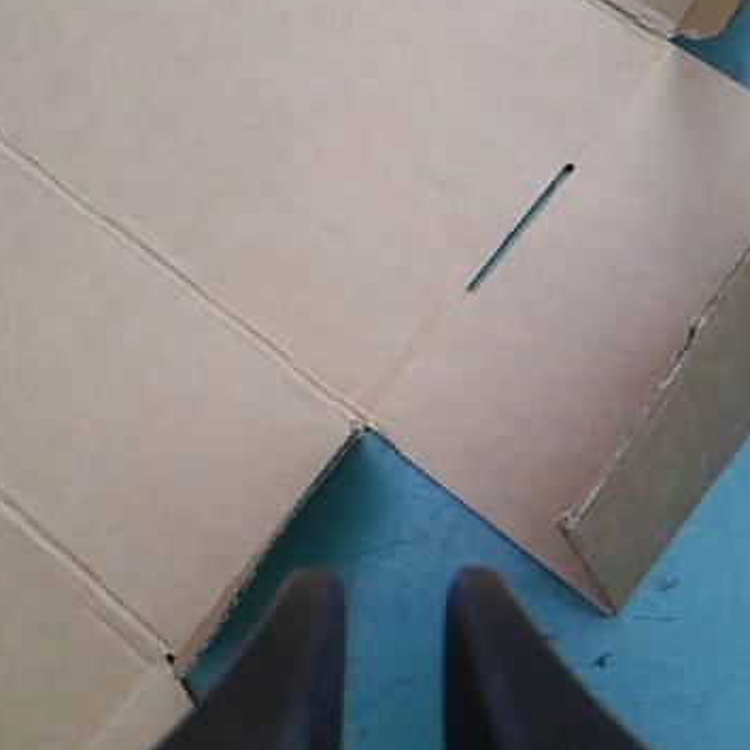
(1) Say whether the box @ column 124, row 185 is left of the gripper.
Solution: Yep.
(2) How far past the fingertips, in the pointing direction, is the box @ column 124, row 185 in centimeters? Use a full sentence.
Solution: The remaining forward travel before the fingers are even with the box @ column 124, row 185 is 29.2 centimeters.
